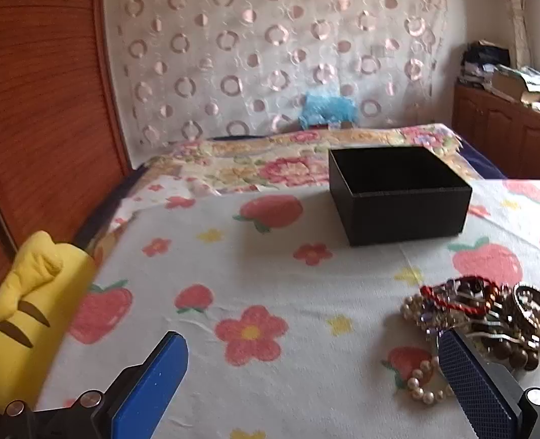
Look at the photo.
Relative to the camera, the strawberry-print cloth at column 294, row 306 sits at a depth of 9.5 in.
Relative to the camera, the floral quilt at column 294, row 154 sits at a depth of 51.3 in.
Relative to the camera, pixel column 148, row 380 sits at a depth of 3.2 in.
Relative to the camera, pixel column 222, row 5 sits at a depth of 66.1 in.
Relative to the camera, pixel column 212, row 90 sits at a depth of 78.0 in.
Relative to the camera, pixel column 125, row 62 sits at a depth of 72.5 in.
